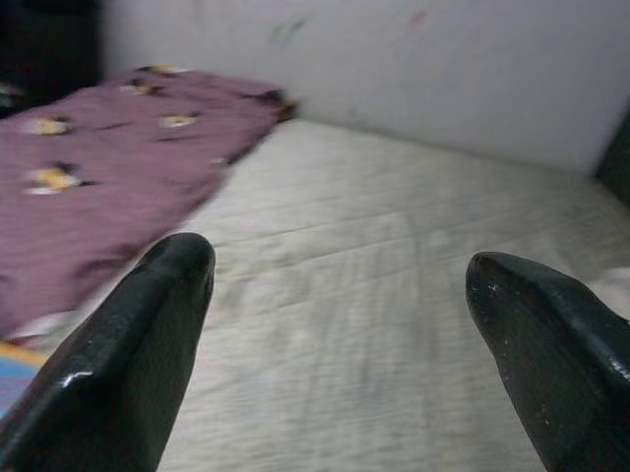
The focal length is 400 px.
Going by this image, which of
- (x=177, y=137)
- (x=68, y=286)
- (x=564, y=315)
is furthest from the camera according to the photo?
(x=177, y=137)

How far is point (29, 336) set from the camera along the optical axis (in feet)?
1.611

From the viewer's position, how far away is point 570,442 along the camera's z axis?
6.5 cm

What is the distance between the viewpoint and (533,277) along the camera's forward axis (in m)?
0.078

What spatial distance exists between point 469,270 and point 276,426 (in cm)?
41.8

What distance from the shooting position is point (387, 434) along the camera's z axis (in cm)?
46.7

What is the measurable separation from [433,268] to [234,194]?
17.88 inches

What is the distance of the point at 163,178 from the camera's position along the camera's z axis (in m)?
0.864

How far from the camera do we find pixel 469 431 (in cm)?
48.5

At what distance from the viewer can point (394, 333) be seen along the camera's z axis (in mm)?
605

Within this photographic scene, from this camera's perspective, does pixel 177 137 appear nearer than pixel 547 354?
No

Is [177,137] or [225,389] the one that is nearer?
[225,389]

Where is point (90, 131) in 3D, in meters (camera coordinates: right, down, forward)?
(-0.578, -0.267, 1.016)

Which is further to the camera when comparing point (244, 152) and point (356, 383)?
point (244, 152)

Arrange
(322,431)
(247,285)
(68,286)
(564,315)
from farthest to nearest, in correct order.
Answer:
(247,285) → (68,286) → (322,431) → (564,315)

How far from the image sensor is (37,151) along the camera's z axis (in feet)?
2.922

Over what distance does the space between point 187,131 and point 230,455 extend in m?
0.878

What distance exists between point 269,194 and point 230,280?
12.39 inches

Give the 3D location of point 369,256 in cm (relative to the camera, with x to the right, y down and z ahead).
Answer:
(9.9, 3.8, 76.9)

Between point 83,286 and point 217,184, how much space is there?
402mm

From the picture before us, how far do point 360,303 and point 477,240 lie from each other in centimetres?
37.5

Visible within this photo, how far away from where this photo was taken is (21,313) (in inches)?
19.87

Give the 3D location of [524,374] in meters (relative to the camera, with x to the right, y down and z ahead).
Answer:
(0.040, 0.027, 0.077)
